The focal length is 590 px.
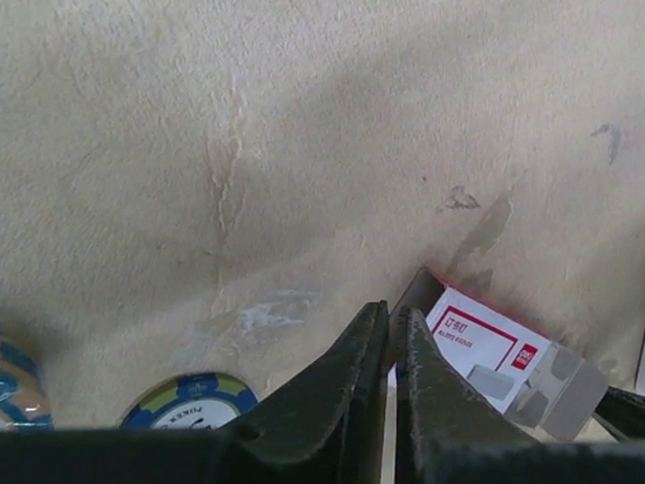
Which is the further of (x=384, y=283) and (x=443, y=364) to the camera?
(x=384, y=283)

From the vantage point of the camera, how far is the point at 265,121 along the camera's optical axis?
0.478 ft

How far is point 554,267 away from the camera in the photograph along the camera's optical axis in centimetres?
22.1

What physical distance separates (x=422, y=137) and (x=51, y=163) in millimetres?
93

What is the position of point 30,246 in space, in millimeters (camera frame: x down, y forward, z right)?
(1, 136, -61)

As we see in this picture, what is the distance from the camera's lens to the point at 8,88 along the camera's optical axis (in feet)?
0.398

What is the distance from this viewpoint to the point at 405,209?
0.577 feet

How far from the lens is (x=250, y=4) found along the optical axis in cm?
13.2

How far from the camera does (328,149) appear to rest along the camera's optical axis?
156 mm

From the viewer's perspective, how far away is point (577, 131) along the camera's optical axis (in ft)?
0.637

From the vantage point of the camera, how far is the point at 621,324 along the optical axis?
0.264 metres

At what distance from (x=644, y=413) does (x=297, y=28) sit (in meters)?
0.193

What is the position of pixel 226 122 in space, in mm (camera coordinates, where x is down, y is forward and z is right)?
(-28, 142, -22)

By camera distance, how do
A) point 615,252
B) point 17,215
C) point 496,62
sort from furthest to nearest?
point 615,252 > point 496,62 > point 17,215

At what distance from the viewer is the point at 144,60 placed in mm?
129

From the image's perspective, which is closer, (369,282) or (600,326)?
(369,282)

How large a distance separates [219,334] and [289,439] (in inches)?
3.84

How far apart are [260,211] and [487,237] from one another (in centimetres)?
8.3

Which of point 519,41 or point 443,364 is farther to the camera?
point 519,41

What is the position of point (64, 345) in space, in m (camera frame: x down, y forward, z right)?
(0.024, 0.149, -0.059)

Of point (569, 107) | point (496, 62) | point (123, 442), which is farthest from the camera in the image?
point (569, 107)

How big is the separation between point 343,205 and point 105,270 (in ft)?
0.200

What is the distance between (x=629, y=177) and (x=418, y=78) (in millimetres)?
116
